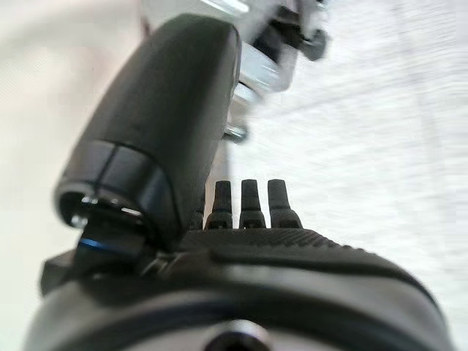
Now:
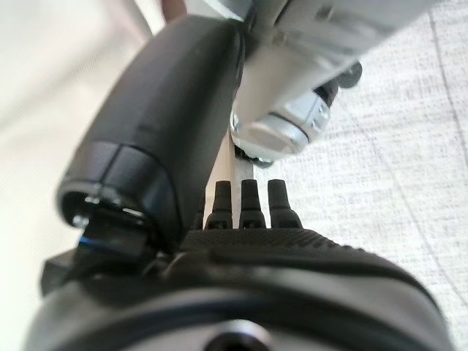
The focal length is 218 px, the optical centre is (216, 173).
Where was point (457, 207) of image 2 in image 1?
[427, 165]
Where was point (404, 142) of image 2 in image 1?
[373, 108]
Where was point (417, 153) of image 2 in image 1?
[386, 117]
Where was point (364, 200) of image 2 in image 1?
[340, 166]
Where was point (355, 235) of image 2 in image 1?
[334, 200]
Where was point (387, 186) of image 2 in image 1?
[360, 150]
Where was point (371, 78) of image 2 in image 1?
[337, 49]
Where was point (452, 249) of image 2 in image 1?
[426, 205]
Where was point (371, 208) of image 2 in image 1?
[347, 173]
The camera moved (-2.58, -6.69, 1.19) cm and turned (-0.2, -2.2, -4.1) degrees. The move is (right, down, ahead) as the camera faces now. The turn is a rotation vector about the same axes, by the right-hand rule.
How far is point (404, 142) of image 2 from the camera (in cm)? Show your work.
Match in image 1: (373, 108)
Lens distortion: small
Without the rotation = (373, 108) rotated by (0.2, 2.2, 4.1) degrees = (391, 117)
Disparity in y = 117 − 142 = -25 px
Pixels from centre = 117 − 173 = -56 px
Depth = (focal length × move down − pixels from centre × move ahead) ÷ disparity = (218 × (-6.69) − (-56) × 1.19) ÷ (-25) = (-1458.42 − (-66.64)) ÷ (-25) = -1391.78 ÷ (-25) = 55.7 cm
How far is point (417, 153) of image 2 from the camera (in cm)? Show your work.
Match in image 1: (386, 117)
Lens distortion: small
Without the rotation = (386, 117) rotated by (0.2, 2.2, 4.1) degrees = (404, 127)
Disparity in y = 127 − 153 = -26 px
Pixels from centre = 127 − 173 = -46 px
Depth = (focal length × move down − pixels from centre × move ahead) ÷ disparity = (218 × (-6.69) − (-46) × 1.19) ÷ (-26) = (-1458.42 − (-54.74)) ÷ (-26) = -1403.68 ÷ (-26) = 54.0 cm
